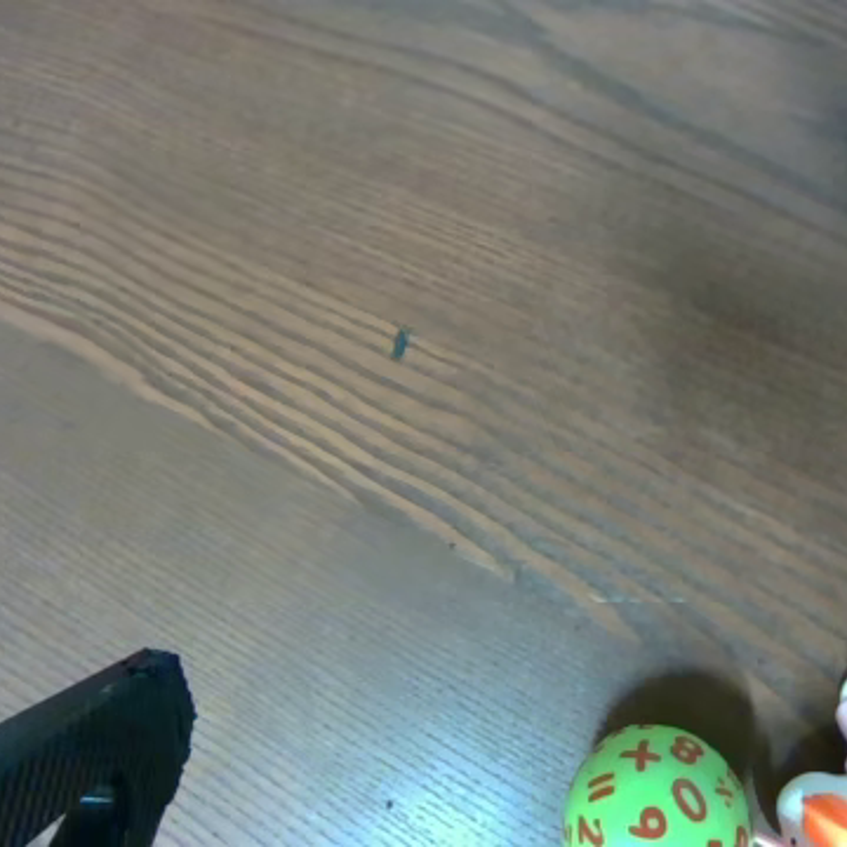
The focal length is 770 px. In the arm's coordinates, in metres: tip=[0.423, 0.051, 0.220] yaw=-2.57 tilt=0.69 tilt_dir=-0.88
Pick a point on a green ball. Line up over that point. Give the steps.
Green ball: at (662, 796)
Going straight down, the gripper lands at: (587, 631)
Error right in the picture ~ 0.026 m
Error up in the picture ~ -0.050 m
Picture right, in the arm's axes = (cos(yaw), sin(yaw)) = (cos(-2.57), sin(-2.57)) = (-0.841, -0.541)
Picture up, in the arm's axes = (-sin(yaw), cos(yaw)) = (0.541, -0.841)
Move = error right * picture right + error up * picture up = 0.026 * (-0.841, -0.541) + (-0.050) * (0.541, -0.841) = (-0.049, 0.028) m
Goal = tip + move = (0.423, 0.051) + (-0.049, 0.028) = (0.374, 0.079) m
Length of the move = sqrt((-0.049)**2 + 0.028**2) = 0.056 m
Already lined up (within 0.02 m)? 0.056 >= 0.02, so no
